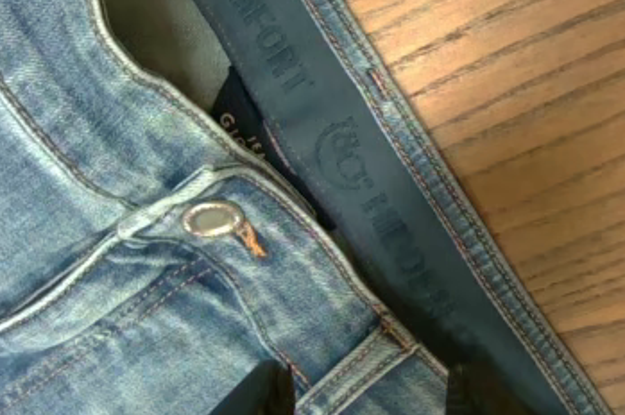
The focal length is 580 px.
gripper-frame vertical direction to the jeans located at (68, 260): Down.
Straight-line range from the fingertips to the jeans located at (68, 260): 14.0 cm.
